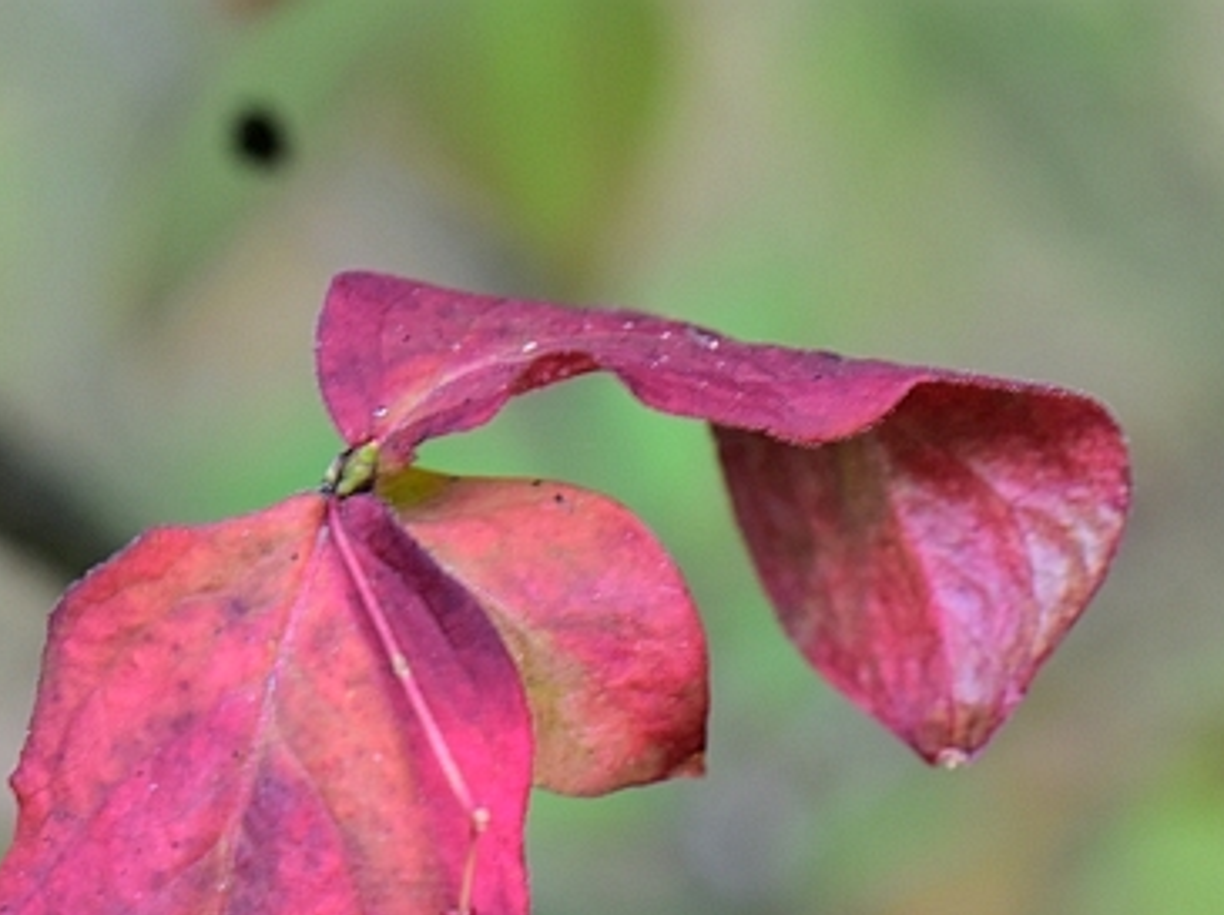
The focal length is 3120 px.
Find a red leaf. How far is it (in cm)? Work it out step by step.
Location: (816, 477)
Endpoints: (326, 296), (1091, 591)
Size in pixels = sqrt((1091 - 326)^2 + (591 - 296)^2) = 820 px
Actual size: about 3.8 cm
Distance from the camera = focal length * actual size / size in pixels = 3120 * 3.8 / 820 = 14.5 cm
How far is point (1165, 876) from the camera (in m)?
0.26
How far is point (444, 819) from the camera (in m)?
0.14
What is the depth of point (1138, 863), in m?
0.26
